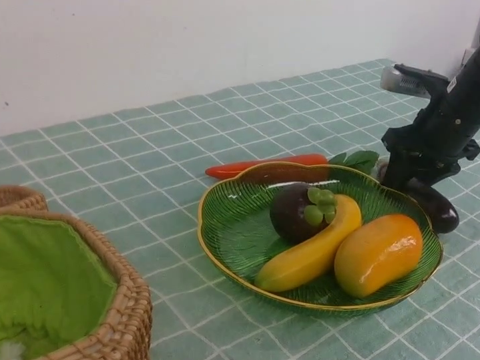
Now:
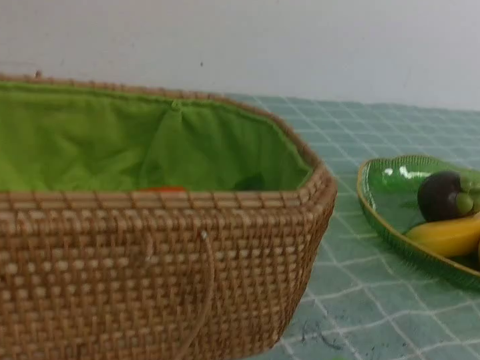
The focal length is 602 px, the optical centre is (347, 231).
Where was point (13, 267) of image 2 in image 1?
out of view
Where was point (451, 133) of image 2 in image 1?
[304, 109]
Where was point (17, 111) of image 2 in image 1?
out of view
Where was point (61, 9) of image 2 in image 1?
out of view
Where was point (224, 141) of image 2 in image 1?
[22, 254]
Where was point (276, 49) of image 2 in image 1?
[89, 66]
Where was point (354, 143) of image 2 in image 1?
[199, 153]
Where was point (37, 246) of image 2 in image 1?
out of view
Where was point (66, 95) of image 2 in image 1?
out of view
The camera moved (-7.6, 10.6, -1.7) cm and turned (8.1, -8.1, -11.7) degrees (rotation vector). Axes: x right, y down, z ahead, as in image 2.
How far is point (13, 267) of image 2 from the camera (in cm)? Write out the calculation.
Same point in image 1: out of view, so can't triangulate
Depth by eye ~ 28.3 cm
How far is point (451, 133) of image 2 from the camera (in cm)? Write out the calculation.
Same point in image 1: (304, 109)
Lens distortion: small
Without the rotation = (304, 109) rotated by (-8.1, 8.1, 11.7) degrees = (405, 198)
Disparity in y = 198 - 133 = 65 px
Pixels from centre = 198 - 231 = -33 px
Depth = (focal length * move down - pixels from centre * move ahead) / disparity = (602 * 10.6 - (-33) * (-1.7)) / 65 = (6381.2 - 56.1) / 65 = 6325.1 / 65 = 97.3 cm
